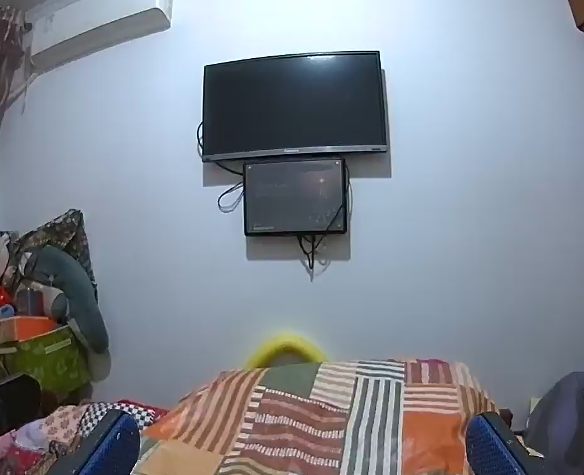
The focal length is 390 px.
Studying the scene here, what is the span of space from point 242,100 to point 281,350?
1021 millimetres

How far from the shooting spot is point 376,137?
1.44m

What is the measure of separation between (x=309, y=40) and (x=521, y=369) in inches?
66.17

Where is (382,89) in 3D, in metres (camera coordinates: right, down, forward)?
(0.346, -0.596, 1.443)

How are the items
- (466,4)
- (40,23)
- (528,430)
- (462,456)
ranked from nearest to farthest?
(462,456) → (528,430) → (466,4) → (40,23)

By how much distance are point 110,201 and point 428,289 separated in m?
1.44

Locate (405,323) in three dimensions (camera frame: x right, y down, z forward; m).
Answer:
(0.453, 0.331, 1.480)

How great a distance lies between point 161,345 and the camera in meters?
1.63

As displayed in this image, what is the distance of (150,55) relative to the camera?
166.4cm

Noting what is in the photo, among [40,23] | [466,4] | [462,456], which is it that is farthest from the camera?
[40,23]

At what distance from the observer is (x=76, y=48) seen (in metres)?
1.70

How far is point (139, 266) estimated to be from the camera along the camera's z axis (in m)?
1.65

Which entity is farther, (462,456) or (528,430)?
(528,430)

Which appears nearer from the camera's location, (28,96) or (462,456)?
(462,456)

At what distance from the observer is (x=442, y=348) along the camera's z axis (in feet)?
4.77

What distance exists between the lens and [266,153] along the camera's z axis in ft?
4.91

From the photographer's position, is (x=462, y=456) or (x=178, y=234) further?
(x=178, y=234)

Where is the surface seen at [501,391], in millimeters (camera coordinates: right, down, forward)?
(909, 629, 1409)

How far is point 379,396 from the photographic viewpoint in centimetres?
73.3

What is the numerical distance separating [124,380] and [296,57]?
163.4cm

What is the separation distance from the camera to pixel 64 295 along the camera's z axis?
1.51 m

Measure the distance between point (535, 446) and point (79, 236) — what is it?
86.23 inches

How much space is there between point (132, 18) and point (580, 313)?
245.2 centimetres
